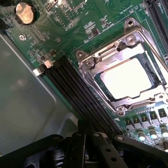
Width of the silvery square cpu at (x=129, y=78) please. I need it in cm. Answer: ~4.2 cm
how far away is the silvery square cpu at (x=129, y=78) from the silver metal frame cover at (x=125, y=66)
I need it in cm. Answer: ~1.4 cm
